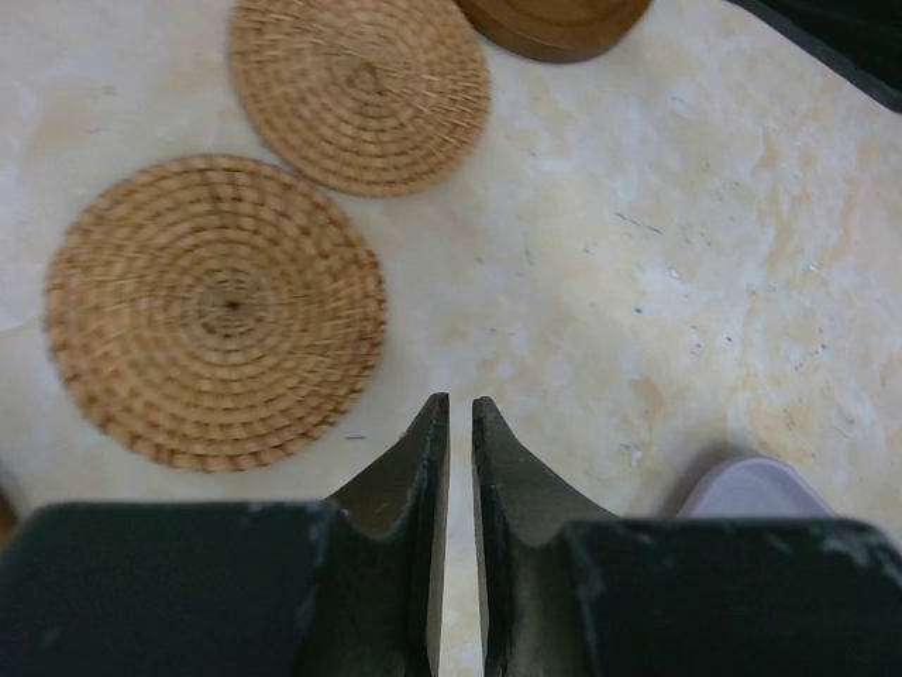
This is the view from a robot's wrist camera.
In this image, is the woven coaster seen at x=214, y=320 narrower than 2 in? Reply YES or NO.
NO
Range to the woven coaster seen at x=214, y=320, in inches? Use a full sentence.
The camera is separated from the woven coaster seen at x=214, y=320 by 7.3 in.
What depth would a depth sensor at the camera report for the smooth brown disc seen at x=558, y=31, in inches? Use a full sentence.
The depth of the smooth brown disc seen at x=558, y=31 is 8.9 in.
